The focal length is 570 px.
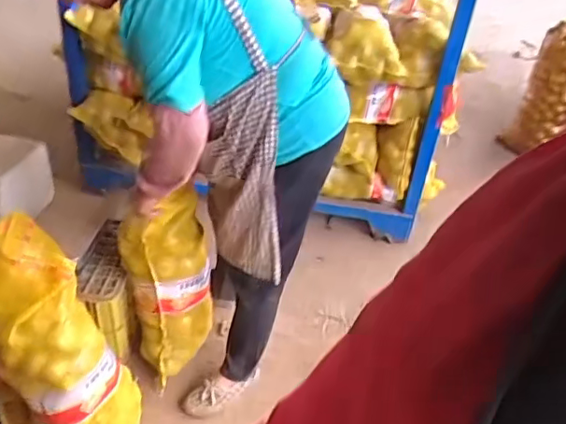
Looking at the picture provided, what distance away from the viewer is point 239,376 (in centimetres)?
163.5

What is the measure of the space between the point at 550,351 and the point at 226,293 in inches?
73.11

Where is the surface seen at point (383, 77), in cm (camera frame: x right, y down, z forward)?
(35.1, -46.9, 200.9)

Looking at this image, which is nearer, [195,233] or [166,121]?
[166,121]

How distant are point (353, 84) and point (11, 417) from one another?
1.44m

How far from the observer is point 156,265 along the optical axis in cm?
147.6

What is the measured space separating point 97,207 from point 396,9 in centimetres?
146.2

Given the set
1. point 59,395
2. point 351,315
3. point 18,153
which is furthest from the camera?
point 351,315

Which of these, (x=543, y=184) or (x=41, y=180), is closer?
(x=543, y=184)

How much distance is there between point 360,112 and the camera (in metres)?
2.08

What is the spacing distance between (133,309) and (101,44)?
1.02m

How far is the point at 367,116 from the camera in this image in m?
2.10

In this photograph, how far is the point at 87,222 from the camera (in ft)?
6.60

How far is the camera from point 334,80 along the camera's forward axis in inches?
50.37

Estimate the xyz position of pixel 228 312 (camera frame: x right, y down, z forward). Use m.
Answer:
(-0.184, 0.338, 1.935)

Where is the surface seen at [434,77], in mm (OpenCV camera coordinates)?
(544, -484, 2061)

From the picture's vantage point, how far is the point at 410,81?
2.00m

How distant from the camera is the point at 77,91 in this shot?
91.94 inches

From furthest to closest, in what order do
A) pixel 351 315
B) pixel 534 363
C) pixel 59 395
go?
pixel 351 315
pixel 59 395
pixel 534 363

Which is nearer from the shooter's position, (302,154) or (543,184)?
(543,184)

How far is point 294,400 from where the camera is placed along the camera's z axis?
1.174ft

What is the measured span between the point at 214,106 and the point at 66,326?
0.58 m

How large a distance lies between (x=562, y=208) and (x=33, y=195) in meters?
1.60
